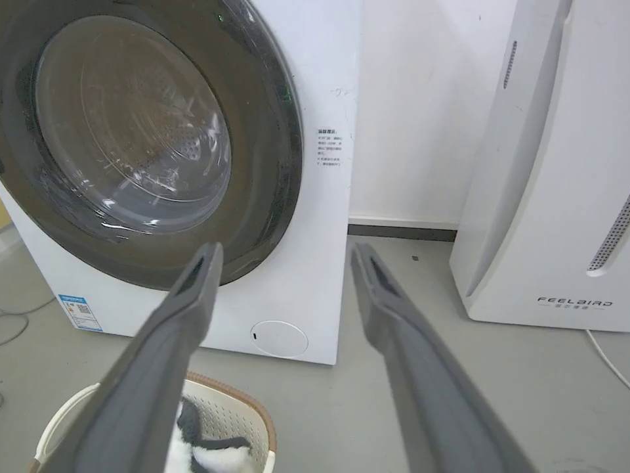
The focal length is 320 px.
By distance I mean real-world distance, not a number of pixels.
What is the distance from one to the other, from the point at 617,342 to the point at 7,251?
5.754 feet

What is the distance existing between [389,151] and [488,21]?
34.6 centimetres

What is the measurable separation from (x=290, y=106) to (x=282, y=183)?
0.09m

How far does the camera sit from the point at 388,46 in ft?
2.52

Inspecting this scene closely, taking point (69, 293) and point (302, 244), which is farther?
point (69, 293)

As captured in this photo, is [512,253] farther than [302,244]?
Yes

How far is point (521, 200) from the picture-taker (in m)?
0.60

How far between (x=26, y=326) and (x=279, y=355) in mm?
665

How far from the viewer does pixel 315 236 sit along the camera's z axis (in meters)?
0.48

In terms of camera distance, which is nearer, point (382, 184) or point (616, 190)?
point (616, 190)

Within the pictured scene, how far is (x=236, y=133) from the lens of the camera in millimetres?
380

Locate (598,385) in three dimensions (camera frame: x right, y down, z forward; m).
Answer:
(0.545, 0.287, 0.653)

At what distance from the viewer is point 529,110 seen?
21.22 inches

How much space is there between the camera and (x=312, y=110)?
0.38 m

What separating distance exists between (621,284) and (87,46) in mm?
983

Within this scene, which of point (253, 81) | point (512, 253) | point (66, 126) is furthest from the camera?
point (512, 253)

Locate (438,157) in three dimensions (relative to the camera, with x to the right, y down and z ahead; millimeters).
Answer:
(330, -214, 901)

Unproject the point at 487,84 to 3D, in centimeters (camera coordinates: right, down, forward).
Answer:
(40.6, -35.9, 79.0)

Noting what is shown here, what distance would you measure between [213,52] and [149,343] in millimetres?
351

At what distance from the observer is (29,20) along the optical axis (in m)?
0.33

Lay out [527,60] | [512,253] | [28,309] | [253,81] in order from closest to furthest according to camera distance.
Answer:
[253,81]
[527,60]
[512,253]
[28,309]

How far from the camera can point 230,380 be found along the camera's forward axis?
63.8 cm

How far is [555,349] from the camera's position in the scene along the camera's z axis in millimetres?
726
